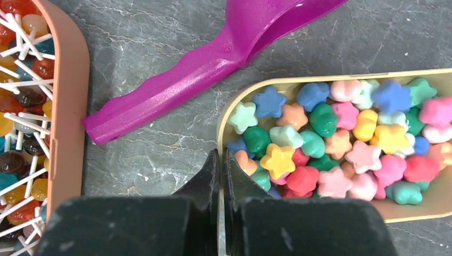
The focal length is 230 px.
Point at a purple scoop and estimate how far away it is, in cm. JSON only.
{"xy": [213, 70], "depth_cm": 13.8}
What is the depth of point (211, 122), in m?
0.178
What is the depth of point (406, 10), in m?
0.179
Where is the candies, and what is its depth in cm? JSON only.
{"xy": [341, 138], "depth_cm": 16.3}
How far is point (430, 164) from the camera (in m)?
0.168
